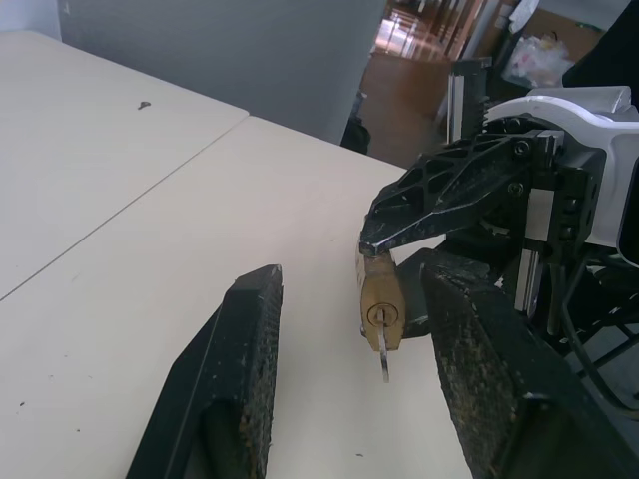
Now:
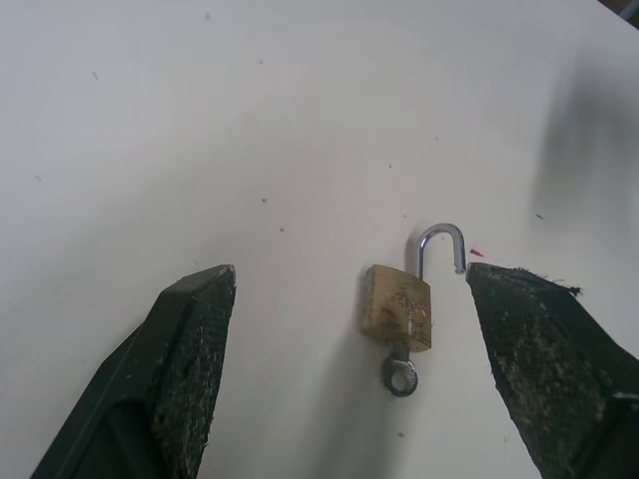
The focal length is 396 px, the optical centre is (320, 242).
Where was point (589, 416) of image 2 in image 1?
on the gripper
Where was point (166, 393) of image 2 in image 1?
on the gripper
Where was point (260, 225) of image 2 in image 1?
out of view
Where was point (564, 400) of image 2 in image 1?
on the gripper
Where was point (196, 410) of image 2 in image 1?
on the gripper
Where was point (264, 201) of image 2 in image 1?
out of view
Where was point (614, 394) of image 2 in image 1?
on the gripper
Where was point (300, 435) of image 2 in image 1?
out of view
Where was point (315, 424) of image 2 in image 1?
out of view
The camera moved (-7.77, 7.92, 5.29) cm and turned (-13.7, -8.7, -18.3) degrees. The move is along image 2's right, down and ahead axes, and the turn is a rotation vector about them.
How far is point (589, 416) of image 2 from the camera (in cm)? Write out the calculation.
Same point in image 1: it moves with the camera, so can't triangulate
Depth ≈ 5.8 cm
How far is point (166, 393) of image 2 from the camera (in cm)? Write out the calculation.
Same point in image 1: it moves with the camera, so can't triangulate
Depth ≈ 6.2 cm
